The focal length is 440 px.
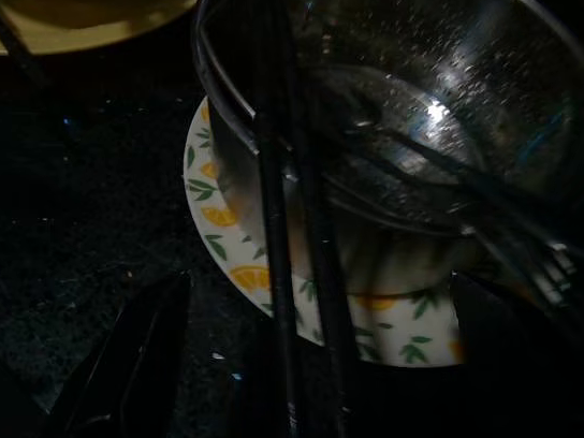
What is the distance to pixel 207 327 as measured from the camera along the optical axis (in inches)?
6.20

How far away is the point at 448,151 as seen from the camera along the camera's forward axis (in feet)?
0.650

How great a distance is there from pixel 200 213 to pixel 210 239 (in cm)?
1.3

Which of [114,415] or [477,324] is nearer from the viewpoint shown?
[114,415]

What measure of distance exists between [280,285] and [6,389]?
0.365ft

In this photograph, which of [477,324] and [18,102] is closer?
[477,324]

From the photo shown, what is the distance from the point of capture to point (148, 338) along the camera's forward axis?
7.8cm

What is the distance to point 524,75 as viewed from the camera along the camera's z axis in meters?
0.182

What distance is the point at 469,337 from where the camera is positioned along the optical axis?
0.098 metres

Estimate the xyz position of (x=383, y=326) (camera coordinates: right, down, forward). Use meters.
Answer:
(0.035, 0.040, 0.165)

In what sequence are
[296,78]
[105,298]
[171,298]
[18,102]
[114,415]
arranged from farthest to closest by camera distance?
[18,102] > [105,298] > [296,78] > [171,298] > [114,415]

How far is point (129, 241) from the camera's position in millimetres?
169

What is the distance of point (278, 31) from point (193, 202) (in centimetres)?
8.0

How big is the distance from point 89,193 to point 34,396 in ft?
0.256

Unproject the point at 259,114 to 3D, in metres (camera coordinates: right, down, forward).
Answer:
(-0.008, -0.027, 0.110)

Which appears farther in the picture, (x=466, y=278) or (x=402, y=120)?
(x=402, y=120)

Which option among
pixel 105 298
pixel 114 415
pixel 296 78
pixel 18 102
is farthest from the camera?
pixel 18 102

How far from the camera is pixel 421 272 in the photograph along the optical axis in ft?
0.470

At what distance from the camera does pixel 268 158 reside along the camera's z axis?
0.339ft

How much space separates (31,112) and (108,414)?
174 millimetres

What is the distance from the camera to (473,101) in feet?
0.655

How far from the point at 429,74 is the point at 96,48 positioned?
0.166 metres

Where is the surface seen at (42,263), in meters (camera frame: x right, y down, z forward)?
(-0.092, 0.016, 0.159)
